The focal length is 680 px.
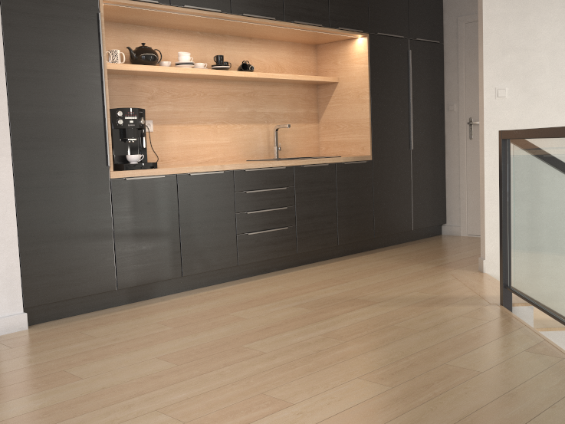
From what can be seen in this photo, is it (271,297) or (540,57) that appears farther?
(540,57)

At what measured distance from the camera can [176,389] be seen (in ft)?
9.01

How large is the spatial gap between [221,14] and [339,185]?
1.76m

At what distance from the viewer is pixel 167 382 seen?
9.32ft

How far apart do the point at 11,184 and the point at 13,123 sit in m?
0.33

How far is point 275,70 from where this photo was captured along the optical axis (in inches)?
233

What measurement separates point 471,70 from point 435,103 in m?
0.46

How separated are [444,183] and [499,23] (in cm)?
235

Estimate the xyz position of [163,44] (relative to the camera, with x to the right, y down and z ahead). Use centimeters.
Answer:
(-89, -125, 508)

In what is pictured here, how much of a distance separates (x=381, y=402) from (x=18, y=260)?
7.33 feet

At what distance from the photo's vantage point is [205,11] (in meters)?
4.60

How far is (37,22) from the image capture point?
3769 mm

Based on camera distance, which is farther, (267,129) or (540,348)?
(267,129)

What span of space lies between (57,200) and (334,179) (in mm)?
2460

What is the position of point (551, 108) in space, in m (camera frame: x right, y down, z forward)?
(1.88, -0.72, 4.78)

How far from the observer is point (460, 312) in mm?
3812

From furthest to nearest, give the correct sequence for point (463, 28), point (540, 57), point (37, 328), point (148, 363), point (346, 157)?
point (463, 28)
point (346, 157)
point (540, 57)
point (37, 328)
point (148, 363)

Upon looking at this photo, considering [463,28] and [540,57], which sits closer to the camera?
[540,57]

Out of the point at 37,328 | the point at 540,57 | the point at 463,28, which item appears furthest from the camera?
the point at 463,28

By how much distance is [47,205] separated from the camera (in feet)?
12.6

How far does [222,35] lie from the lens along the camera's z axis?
5481mm

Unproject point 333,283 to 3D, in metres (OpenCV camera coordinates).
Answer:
(0.36, 0.50, 4.73)

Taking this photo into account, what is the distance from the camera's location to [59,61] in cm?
387
